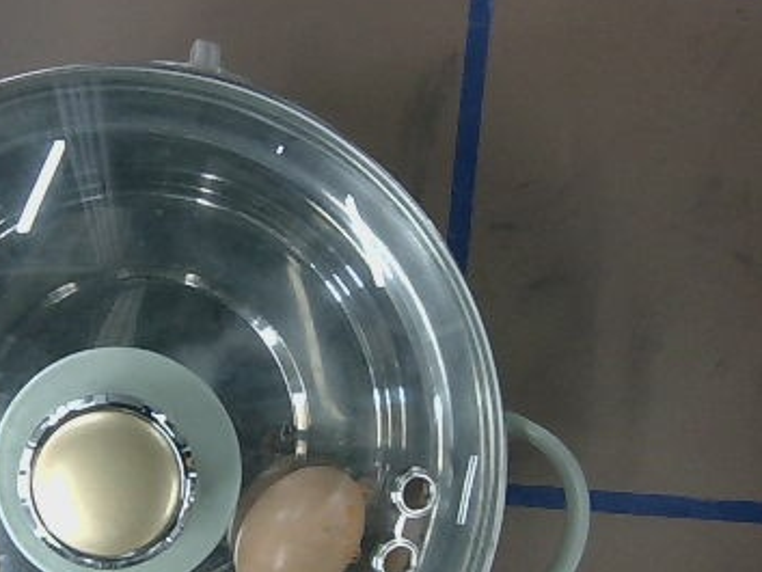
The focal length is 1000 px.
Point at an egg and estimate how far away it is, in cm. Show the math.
Pixel: (298, 540)
Endpoints: (236, 537), (361, 537)
Size in pixels = 361 − 236 = 125 px
Real size ≈ 4.7 cm
Depth = focal length × real size / size in pixels = 1000 × 4.7 / 125 = 37.6 cm
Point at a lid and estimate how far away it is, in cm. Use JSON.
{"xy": [115, 460], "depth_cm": 24.8}
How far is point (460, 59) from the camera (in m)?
0.438
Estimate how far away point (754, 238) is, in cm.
44.6
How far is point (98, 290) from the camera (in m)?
0.386
